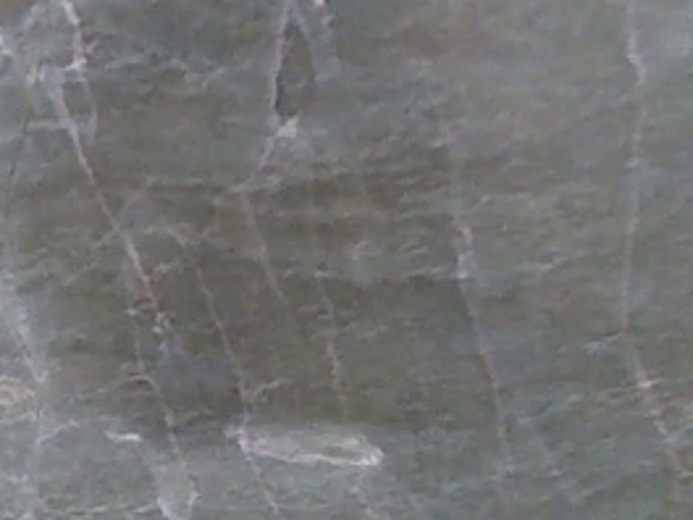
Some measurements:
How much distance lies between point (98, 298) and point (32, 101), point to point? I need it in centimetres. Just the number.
2.2
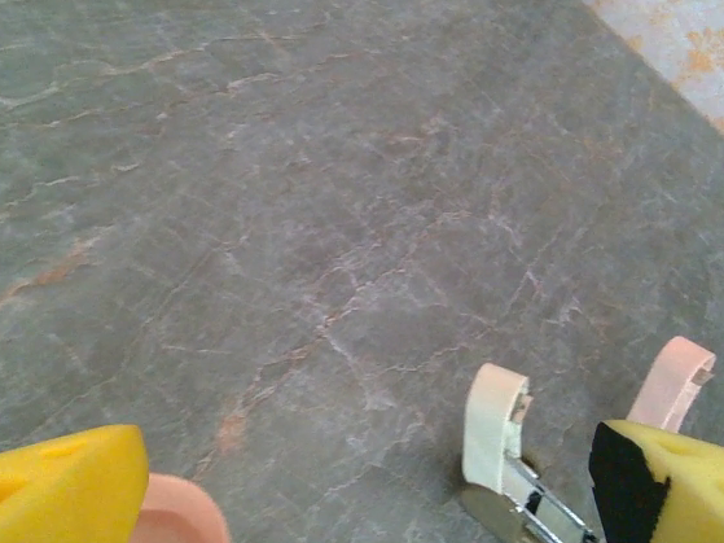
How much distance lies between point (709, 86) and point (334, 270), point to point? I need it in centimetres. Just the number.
53.7
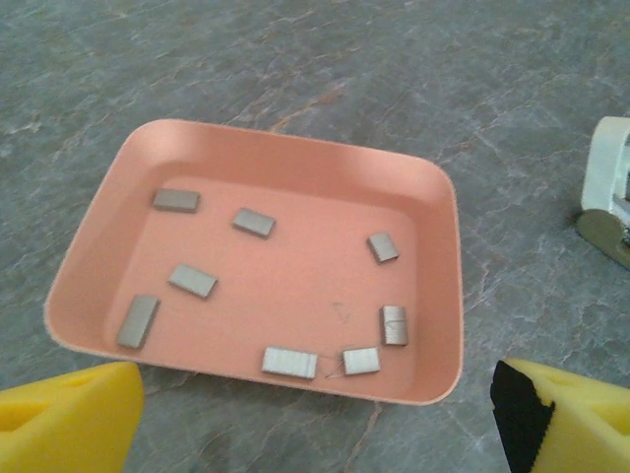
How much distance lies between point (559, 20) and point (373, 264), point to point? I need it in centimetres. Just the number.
34.3
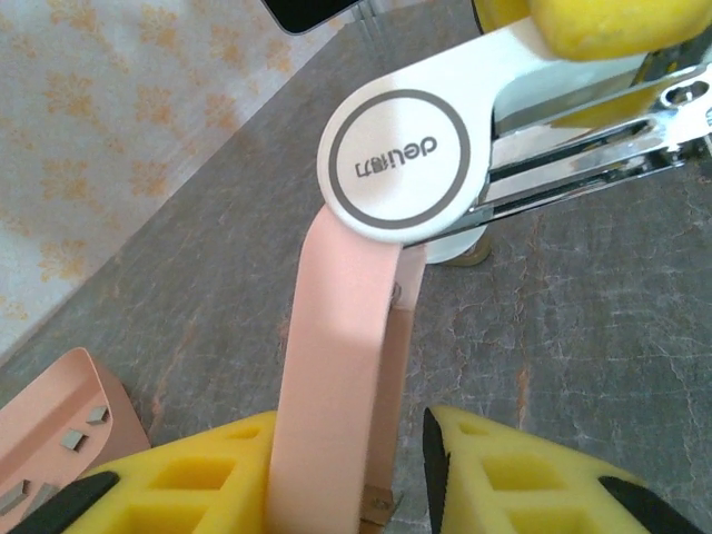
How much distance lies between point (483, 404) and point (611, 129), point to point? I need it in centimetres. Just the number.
17.8
